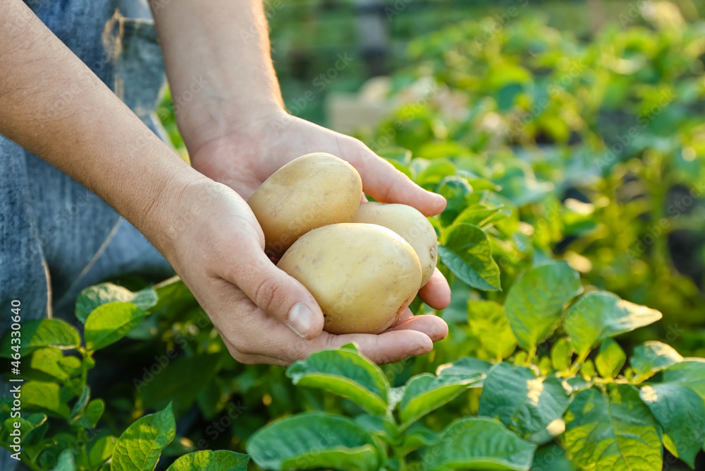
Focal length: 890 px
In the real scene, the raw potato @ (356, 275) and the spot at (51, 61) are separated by 225 millimeters, point to point.
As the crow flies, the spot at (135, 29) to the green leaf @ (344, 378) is 438 millimeters.
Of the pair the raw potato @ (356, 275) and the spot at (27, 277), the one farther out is the spot at (27, 277).
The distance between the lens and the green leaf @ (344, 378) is 426 millimeters.
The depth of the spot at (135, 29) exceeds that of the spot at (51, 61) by 208 millimeters.
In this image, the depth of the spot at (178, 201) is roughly 542 millimeters.
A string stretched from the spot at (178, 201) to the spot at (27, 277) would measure 162 millimeters.
